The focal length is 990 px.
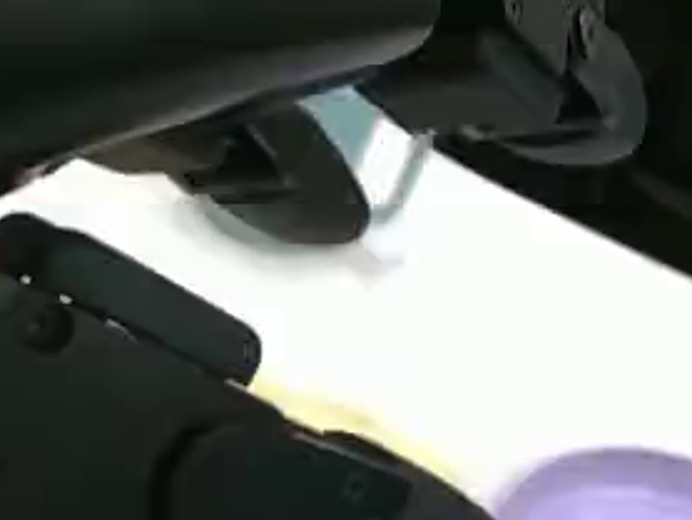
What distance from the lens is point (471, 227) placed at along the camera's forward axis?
561 mm

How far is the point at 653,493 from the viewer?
16.11 inches

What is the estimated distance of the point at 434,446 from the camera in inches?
16.22

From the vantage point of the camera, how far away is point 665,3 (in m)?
0.861

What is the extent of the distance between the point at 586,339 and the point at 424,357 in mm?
102

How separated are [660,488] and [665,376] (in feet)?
0.336

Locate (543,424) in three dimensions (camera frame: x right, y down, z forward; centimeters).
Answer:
(9.1, 7.6, 44.3)

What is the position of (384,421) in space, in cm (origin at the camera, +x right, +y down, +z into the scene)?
(1.7, 6.9, 41.6)

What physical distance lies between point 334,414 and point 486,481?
6.9cm

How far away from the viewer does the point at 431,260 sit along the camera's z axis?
1.715 feet

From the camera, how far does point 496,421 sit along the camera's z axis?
43.6 cm

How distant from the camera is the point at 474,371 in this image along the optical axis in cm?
46.0

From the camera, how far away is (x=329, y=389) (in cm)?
42.3

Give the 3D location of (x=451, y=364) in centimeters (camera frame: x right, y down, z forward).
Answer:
(5.0, 4.9, 45.8)

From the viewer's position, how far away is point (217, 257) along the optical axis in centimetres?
47.4

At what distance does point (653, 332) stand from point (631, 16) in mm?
445
